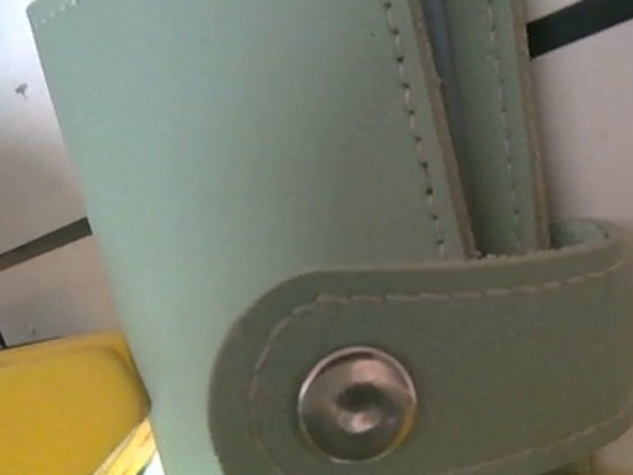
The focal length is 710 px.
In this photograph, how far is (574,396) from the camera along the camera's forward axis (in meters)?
0.068

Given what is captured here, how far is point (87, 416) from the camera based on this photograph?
0.392 feet

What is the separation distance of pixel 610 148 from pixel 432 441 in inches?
1.51

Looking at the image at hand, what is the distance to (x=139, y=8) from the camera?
0.336ft

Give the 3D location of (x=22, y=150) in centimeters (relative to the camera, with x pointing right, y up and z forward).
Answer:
(-6.4, 1.9, 16.5)

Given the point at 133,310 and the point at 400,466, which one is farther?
the point at 133,310

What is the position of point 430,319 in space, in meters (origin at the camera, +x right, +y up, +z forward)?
(0.010, -0.007, 0.063)

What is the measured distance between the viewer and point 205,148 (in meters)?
0.100

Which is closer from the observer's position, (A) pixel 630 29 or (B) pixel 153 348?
(A) pixel 630 29

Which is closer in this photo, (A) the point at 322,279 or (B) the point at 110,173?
(A) the point at 322,279

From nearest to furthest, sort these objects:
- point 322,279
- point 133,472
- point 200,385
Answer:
point 322,279 → point 200,385 → point 133,472

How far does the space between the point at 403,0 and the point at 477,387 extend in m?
0.041

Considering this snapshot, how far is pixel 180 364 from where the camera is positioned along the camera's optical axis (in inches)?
4.60

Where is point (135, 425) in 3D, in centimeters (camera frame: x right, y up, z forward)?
(-3.0, -3.2, 12.5)

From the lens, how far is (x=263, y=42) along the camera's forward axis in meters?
0.088

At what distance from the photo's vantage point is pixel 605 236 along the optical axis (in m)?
0.076

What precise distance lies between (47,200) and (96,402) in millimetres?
60

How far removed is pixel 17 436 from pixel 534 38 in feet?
0.313

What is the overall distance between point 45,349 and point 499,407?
0.092m

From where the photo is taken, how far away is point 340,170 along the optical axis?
0.085 m

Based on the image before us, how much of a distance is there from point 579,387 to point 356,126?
3.8 cm

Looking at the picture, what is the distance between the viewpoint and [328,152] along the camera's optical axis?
86mm

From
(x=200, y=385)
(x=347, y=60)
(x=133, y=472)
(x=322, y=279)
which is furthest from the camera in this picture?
(x=133, y=472)
